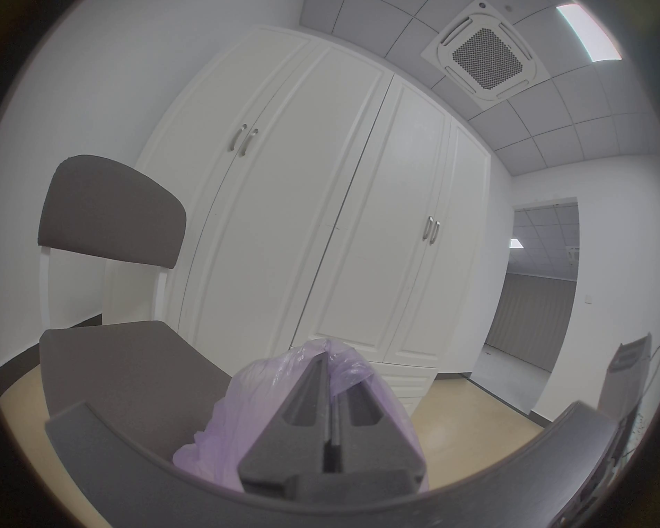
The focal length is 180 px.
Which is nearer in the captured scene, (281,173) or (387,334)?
(281,173)

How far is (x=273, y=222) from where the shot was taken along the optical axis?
0.55 metres

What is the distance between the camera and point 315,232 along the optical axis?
0.58 metres

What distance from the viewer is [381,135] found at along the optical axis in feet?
2.02

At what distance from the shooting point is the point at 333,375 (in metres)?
0.07

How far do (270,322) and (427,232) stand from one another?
0.70 meters

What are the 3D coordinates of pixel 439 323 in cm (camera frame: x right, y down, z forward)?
(53.1, 28.9, 76.0)

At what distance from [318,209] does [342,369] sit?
556 millimetres

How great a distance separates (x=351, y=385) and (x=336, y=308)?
1.861 feet

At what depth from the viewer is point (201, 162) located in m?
0.47

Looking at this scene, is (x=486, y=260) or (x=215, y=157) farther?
(x=486, y=260)

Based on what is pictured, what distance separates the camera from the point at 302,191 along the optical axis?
0.56 m

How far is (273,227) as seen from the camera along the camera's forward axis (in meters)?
0.55

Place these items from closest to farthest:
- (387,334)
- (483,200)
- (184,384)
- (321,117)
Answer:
(184,384), (321,117), (387,334), (483,200)

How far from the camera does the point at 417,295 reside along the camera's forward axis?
2.324ft

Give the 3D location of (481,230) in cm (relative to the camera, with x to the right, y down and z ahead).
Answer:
(83.0, -18.4, 79.2)

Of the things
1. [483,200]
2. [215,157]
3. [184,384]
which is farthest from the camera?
[483,200]

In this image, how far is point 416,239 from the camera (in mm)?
685

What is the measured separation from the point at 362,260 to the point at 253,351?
0.50m

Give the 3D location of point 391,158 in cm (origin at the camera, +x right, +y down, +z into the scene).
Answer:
(24.4, -42.2, 63.1)

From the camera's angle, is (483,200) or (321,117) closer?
(321,117)

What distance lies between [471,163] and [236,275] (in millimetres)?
1254

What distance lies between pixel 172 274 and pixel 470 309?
235.7cm
